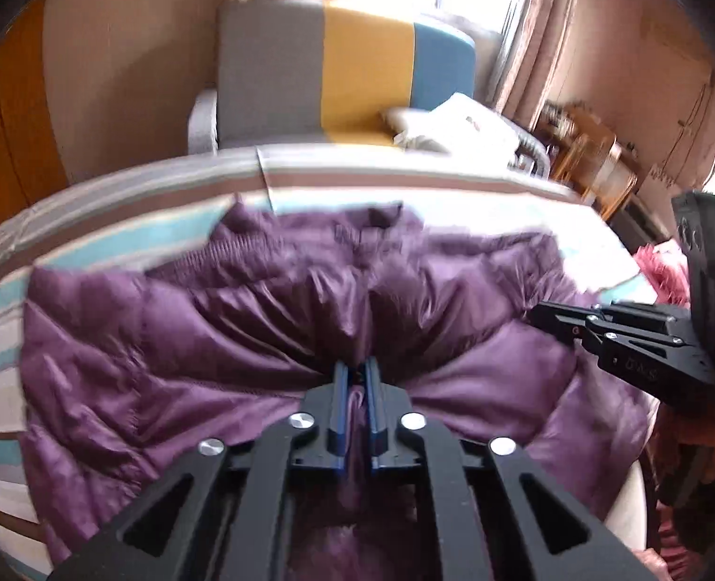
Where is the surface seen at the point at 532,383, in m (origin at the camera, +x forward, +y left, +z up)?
(0.124, -0.089, -0.047)

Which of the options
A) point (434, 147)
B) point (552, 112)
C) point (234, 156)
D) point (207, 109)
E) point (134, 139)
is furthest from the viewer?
point (552, 112)

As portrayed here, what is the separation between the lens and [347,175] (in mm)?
384

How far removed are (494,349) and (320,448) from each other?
0.11m

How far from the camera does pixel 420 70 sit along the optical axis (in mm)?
944

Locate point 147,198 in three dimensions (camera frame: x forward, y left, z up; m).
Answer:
(0.286, 0.264, 0.117)

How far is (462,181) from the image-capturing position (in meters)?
0.46

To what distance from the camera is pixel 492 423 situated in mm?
112

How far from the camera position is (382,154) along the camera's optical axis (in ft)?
1.51

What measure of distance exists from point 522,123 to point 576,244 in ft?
4.63

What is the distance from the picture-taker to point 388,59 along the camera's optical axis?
870mm

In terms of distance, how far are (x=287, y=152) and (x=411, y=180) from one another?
0.19 meters

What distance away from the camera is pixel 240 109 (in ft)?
2.68

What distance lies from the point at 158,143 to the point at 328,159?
1.21 metres

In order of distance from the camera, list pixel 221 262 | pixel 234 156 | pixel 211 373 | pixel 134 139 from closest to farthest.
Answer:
1. pixel 211 373
2. pixel 221 262
3. pixel 234 156
4. pixel 134 139

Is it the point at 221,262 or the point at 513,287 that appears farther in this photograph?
the point at 513,287

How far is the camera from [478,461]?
63 mm

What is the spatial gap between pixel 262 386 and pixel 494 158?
94.3cm

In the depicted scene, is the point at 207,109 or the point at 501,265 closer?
the point at 501,265

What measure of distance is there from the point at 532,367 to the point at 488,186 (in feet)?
1.42

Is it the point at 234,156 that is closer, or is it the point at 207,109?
the point at 234,156

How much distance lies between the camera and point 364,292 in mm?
136

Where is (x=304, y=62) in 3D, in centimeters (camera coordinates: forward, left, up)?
(78.4, 18.3, 80.4)
